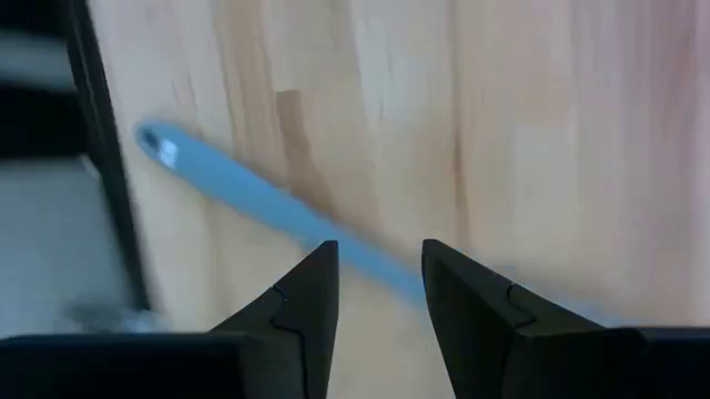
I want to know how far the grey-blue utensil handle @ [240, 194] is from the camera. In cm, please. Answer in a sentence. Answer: The grey-blue utensil handle @ [240, 194] appears at a camera distance of 18.5 cm.
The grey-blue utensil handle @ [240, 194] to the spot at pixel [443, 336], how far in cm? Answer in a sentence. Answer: The estimated distance from the spot at pixel [443, 336] to the grey-blue utensil handle @ [240, 194] is 12.9 cm.
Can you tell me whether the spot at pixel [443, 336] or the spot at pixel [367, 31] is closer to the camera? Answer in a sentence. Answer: Of the spot at pixel [443, 336] and the spot at pixel [367, 31], the lower depth value goes to the spot at pixel [443, 336].
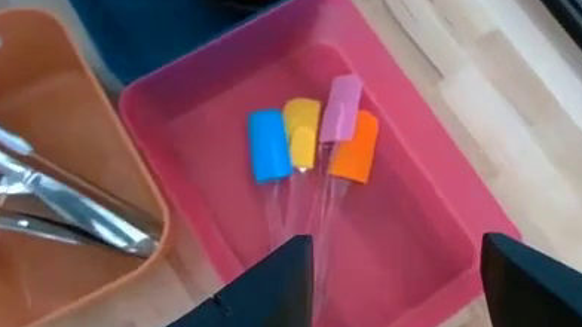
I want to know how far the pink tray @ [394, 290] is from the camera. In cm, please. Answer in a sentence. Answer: The pink tray @ [394, 290] appears at a camera distance of 37.1 cm.
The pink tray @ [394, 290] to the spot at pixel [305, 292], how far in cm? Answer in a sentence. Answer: The estimated distance from the spot at pixel [305, 292] to the pink tray @ [394, 290] is 30.0 cm.
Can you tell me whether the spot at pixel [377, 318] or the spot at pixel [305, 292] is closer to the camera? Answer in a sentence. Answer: Of the spot at pixel [377, 318] and the spot at pixel [305, 292], the lower depth value goes to the spot at pixel [305, 292].
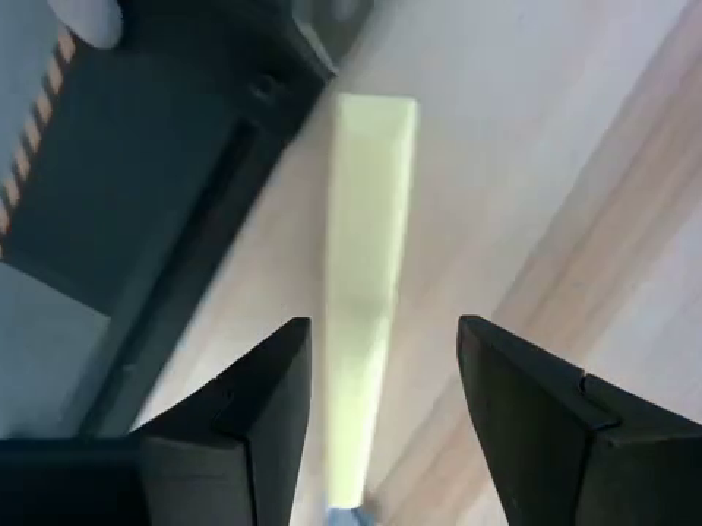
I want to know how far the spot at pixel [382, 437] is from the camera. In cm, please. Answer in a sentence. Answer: The spot at pixel [382, 437] appears at a camera distance of 13.8 cm.
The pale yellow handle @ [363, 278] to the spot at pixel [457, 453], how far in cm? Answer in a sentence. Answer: The estimated distance from the spot at pixel [457, 453] to the pale yellow handle @ [363, 278] is 5.9 cm.
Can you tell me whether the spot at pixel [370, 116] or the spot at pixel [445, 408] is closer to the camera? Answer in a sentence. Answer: Of the spot at pixel [370, 116] and the spot at pixel [445, 408], the lower depth value goes to the spot at pixel [370, 116].
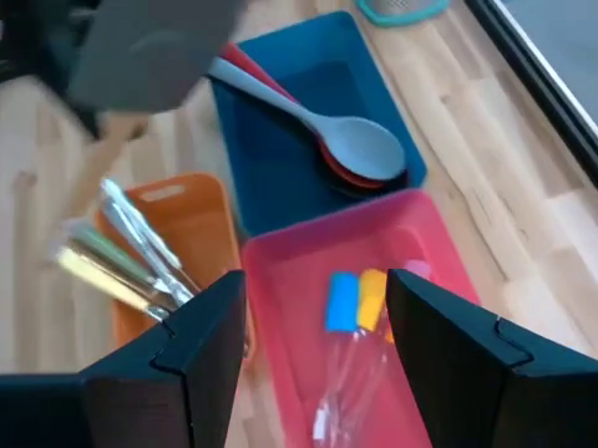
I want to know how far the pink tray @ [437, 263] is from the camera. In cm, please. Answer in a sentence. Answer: The pink tray @ [437, 263] appears at a camera distance of 40.4 cm.
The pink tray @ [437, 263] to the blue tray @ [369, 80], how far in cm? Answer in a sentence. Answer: The estimated distance from the blue tray @ [369, 80] to the pink tray @ [437, 263] is 23.4 cm.
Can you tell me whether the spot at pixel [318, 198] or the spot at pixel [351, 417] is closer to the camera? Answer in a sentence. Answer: Of the spot at pixel [318, 198] and the spot at pixel [351, 417], the lower depth value goes to the spot at pixel [351, 417].
